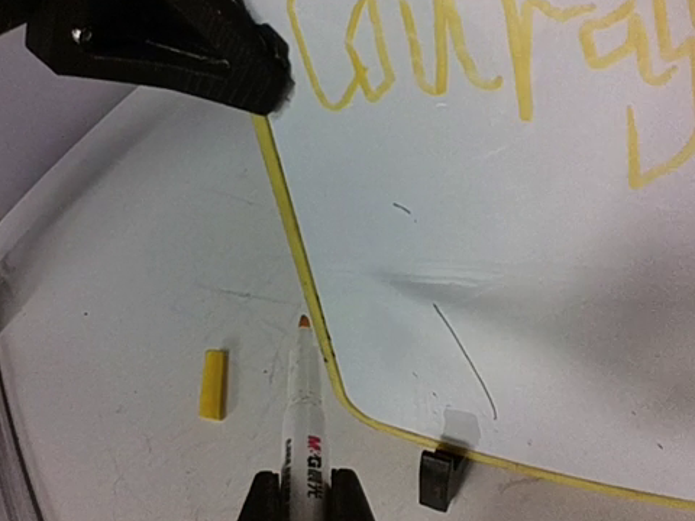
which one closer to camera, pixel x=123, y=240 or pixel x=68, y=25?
Pixel x=68, y=25
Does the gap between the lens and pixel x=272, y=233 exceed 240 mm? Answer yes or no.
Yes
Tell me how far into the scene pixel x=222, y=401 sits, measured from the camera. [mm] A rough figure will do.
271 mm
